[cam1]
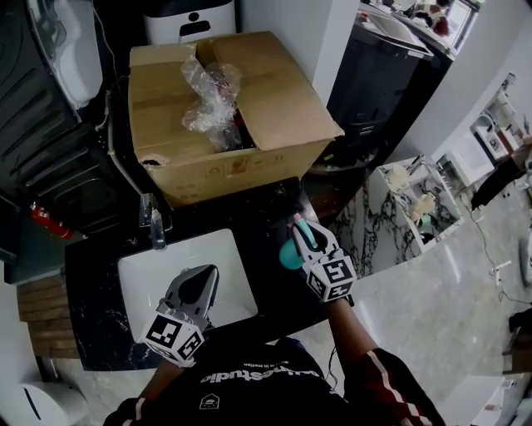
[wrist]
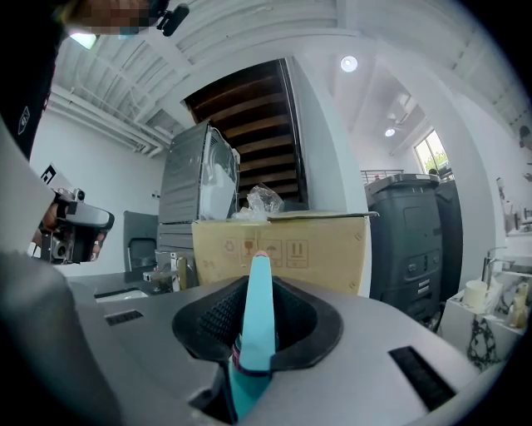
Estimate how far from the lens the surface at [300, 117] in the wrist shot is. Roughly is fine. 1523 millimeters
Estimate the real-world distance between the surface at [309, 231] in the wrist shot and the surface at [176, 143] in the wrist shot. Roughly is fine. 1291 millimeters
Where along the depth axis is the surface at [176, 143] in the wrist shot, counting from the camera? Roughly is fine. 914 millimeters
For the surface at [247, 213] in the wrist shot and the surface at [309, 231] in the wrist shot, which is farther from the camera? the surface at [247, 213] in the wrist shot
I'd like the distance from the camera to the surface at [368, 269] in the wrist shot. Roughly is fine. 389 millimeters
